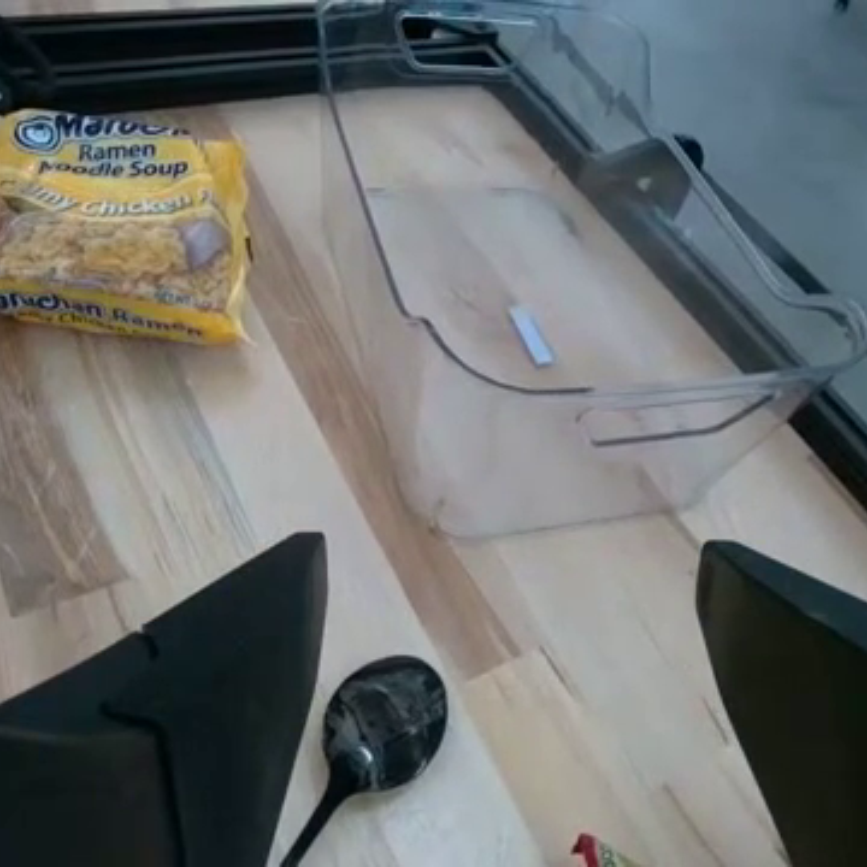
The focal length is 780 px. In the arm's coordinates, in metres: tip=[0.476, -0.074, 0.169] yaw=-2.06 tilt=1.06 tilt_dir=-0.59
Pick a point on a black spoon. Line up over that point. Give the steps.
Black spoon: pixel (386, 711)
Going straight down, the gripper lands at: (376, 855)
Gap right in the picture ≈ 0.000 m
Gap up in the picture ≈ 0.042 m
Picture right, in the arm's axes = (cos(yaw), sin(yaw)) = (cos(-2.06), sin(-2.06)) = (-0.470, -0.883)
Picture up, in the arm's axes = (-sin(yaw), cos(yaw)) = (0.883, -0.470)
Move = gap right · picture right + gap up · picture up = 0.000 · (-0.470, -0.883) + 0.042 · (0.883, -0.470) = (0.037, -0.020) m
Goal = tip + move = (0.476, -0.074) + (0.037, -0.020) = (0.513, -0.094) m
Length of the move = √(0.037² + (-0.020)²) = 0.042 m
Lined up before moving (within 0.02 m)? 0.042 ≥ 0.02, so no
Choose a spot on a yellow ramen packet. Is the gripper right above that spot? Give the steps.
Yellow ramen packet: pixel (92, 239)
Going straight down, the gripper lands at: (376, 855)
Gap right in the picture ≈ -0.136 m
Gap up in the picture ≈ 0.214 m
Picture right, in the arm's axes = (cos(yaw), sin(yaw)) = (cos(-2.06), sin(-2.06)) = (-0.470, -0.883)
Picture up, in the arm's axes = (-sin(yaw), cos(yaw)) = (0.883, -0.470)
Move = gap right · picture right + gap up · picture up = -0.136 · (-0.470, -0.883) + 0.214 · (0.883, -0.470) = (0.253, 0.020) m
Goal = tip + move = (0.476, -0.074) + (0.253, 0.020) = (0.729, -0.054) m
Length of the move = √(0.253² + 0.020²) = 0.254 m
Lined up (within 0.02 m)? 0.254 ≥ 0.02, so no
